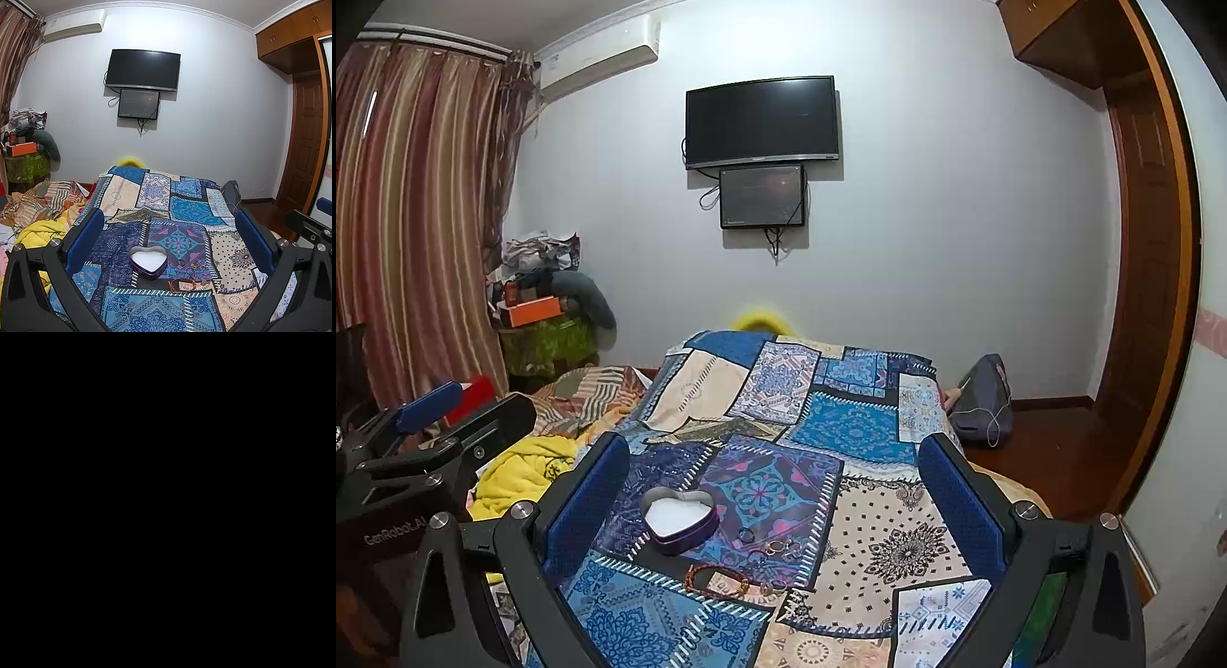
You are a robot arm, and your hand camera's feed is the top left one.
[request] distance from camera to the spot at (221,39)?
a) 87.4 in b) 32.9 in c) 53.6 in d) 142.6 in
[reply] c)
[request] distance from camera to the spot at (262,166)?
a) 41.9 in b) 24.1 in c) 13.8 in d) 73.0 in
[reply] d)
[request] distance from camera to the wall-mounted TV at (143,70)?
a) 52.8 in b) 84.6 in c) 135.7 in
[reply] a)
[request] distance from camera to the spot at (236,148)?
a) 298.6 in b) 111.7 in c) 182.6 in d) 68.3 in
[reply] d)
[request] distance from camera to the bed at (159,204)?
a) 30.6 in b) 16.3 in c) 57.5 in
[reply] a)
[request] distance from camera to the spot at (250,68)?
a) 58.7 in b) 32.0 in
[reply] a)
